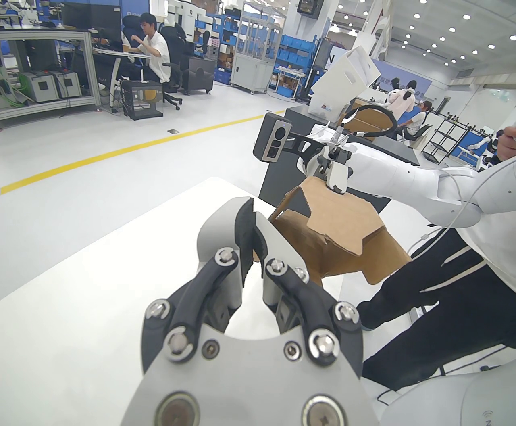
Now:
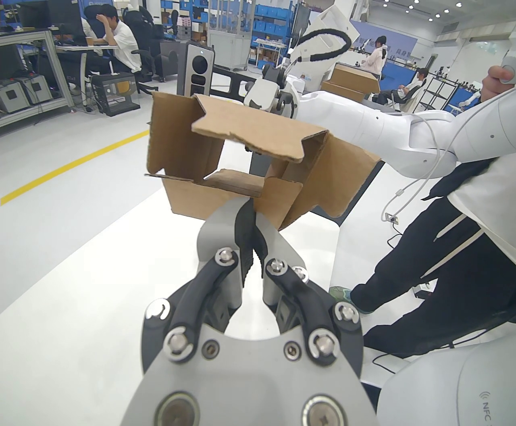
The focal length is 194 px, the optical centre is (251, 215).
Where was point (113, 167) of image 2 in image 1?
[130, 168]
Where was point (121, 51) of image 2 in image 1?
[154, 61]
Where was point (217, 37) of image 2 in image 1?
[242, 60]
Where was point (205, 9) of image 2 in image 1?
[235, 33]
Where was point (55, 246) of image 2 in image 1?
[62, 235]
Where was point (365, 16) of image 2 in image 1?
[384, 56]
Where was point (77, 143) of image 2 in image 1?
[99, 141]
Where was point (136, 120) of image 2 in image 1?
[158, 127]
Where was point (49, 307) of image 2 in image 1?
[64, 292]
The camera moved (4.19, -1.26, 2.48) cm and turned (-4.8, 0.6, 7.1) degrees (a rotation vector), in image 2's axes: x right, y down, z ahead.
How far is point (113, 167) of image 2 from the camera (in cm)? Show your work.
Same point in image 1: (130, 168)
Lens distortion: small
With the camera's turn undone = (130, 168) rotated by (4.8, -0.6, -7.1) degrees = (119, 166)
Shift in x = 119 − 113 = 6 px, too small to triangulate
Depth by eye ≈ 169.8 cm
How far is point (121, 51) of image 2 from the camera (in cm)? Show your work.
Same point in image 1: (154, 61)
Lens distortion: too large to triangulate
Depth by eye ≈ 232.5 cm
